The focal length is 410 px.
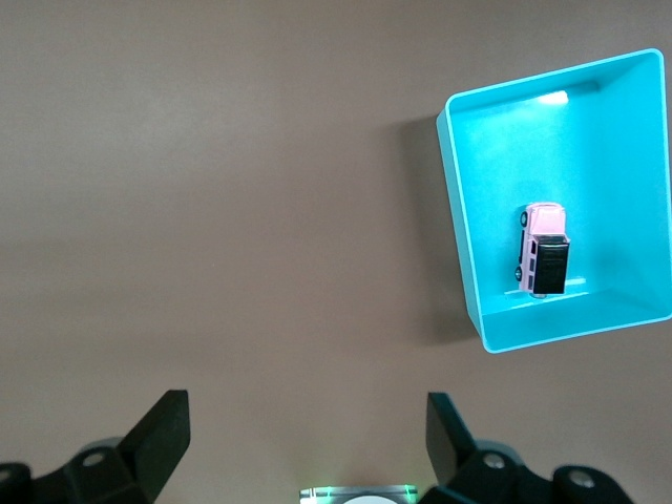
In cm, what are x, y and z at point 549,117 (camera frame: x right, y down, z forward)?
(29.0, -18.8, 55.3)

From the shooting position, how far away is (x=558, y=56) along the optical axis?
1.765 feet

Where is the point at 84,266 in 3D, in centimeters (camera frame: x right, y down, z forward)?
(-38.5, 1.9, 61.1)

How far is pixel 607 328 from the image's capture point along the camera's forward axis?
506 millimetres

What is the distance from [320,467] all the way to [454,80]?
630mm

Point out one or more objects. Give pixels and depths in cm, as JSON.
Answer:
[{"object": "turquoise bin", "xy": [462, 231], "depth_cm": 52.6}, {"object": "pink jeep toy", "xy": [541, 253], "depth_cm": 54.3}]

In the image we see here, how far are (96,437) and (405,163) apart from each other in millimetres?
666

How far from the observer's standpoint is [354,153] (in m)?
0.57

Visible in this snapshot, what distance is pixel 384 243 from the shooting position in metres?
0.59

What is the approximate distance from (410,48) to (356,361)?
0.46 m

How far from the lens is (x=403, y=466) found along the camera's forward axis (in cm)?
66.5

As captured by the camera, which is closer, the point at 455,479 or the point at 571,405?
the point at 455,479

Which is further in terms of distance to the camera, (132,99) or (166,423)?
(132,99)

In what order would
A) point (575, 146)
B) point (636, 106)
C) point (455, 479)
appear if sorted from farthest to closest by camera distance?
point (575, 146)
point (636, 106)
point (455, 479)

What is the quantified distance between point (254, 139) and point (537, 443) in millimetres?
646

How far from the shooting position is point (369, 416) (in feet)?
2.13

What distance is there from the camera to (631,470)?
25.79 inches

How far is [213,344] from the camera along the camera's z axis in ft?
2.07
